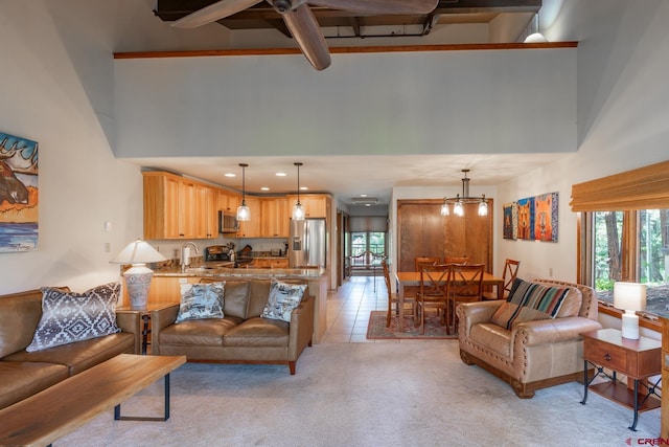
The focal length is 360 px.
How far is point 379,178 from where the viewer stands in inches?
232

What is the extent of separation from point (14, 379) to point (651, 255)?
4.74 m

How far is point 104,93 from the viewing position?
409 centimetres

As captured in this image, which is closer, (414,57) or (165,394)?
(165,394)

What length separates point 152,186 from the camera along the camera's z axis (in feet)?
15.6

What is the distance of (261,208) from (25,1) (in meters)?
5.29

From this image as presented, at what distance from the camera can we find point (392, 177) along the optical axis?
5781 millimetres

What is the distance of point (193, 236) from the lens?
556cm

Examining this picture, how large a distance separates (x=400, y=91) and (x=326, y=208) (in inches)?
157

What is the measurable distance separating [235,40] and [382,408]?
6696 millimetres

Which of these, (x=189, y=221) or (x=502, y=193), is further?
(x=502, y=193)

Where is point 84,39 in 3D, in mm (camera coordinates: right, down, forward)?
(-2626, -1930, 3826)

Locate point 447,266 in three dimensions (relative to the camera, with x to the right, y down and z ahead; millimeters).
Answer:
(1456, 550, 4684)

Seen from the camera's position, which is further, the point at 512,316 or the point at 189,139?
the point at 189,139

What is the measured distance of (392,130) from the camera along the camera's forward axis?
407 centimetres

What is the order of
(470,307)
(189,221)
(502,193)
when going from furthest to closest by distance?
(502,193) → (189,221) → (470,307)

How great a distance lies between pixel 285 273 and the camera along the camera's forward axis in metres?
4.60

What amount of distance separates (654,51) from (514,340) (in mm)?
2504

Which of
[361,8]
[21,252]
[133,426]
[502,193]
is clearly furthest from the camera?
[502,193]

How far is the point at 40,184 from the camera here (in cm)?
330

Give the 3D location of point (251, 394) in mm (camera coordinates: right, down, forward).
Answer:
(-712, 1461, 3127)

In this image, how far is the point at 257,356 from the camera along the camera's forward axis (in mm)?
3508

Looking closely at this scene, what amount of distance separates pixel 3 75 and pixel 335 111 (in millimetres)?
2940
